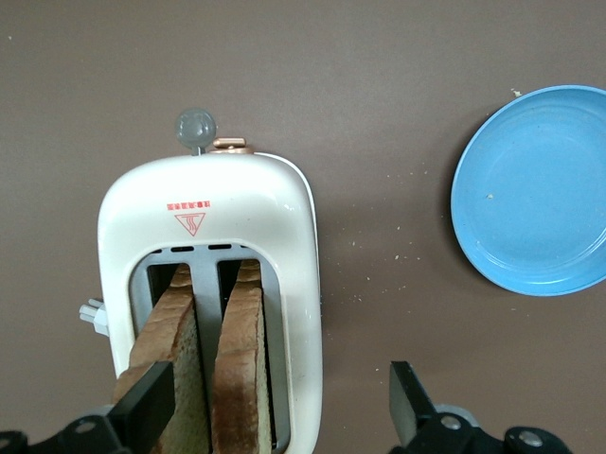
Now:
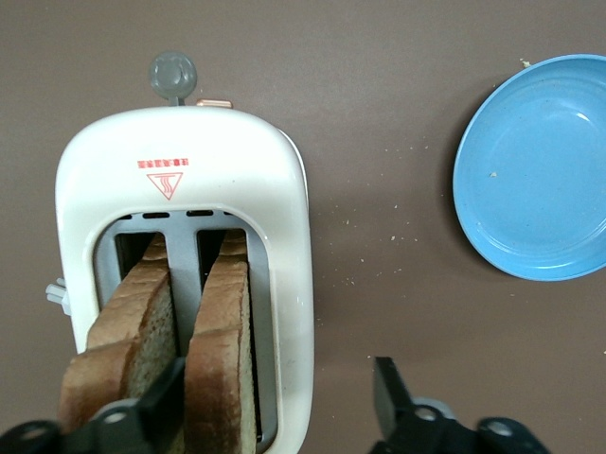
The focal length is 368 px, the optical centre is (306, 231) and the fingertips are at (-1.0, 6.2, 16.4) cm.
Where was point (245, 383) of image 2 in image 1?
[261, 395]
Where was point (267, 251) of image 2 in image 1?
[278, 278]
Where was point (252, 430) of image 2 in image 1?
[268, 438]
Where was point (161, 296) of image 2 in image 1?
[187, 319]
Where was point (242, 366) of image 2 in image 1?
[259, 380]
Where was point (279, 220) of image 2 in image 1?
[288, 252]
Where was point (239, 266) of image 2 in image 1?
[254, 292]
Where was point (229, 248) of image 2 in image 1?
[245, 274]
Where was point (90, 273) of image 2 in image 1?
[126, 300]
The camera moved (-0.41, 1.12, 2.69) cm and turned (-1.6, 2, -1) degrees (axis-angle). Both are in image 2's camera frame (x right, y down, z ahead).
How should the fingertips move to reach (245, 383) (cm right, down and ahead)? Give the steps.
Match in image 1: (261, 395)
Lens distortion: small
With the camera's turn undone = (261, 395) rotated by (1.6, -2, 1) degrees = (246, 383)
Parallax in x = 246 - 245 = 1 px, too small to triangulate
Depth by eye ≈ 15.1 cm
Right of the camera = (x - centre x) · depth / focal length = (245 - 306) · 15.1 / 368 = -2.5 cm
Down from the camera = (y - centre y) · depth / focal length = (383 - 231) · 15.1 / 368 = 6.2 cm
From the fingertips = (right, down, depth) - fingertips = (-2.5, 6.2, 15.1) - (-1.0, 6.2, 16.4) = (-1.5, 0.0, -1.3) cm
If I closed now, would that point be between the fingertips? yes
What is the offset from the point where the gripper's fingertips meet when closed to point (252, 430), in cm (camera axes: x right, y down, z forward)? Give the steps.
Match in image 1: (268, 438)
Lens distortion: small
With the camera's turn undone = (268, 438) rotated by (1.6, -2, 1) degrees = (252, 425)
Parallax in y = 425 - 430 = -5 px, too small to triangulate
Depth by eye ≈ 17.7 cm
Right of the camera = (x - centre x) · depth / focal length = (252 - 306) · 17.7 / 368 = -2.6 cm
Down from the camera = (y - centre y) · depth / focal length = (430 - 231) · 17.7 / 368 = 9.6 cm
From the fingertips = (right, down, depth) - fingertips = (-2.6, 9.6, 17.7) - (-1.0, 6.2, 16.4) = (-1.6, 3.4, 1.3) cm
If I closed now, would that point be between the fingertips? no
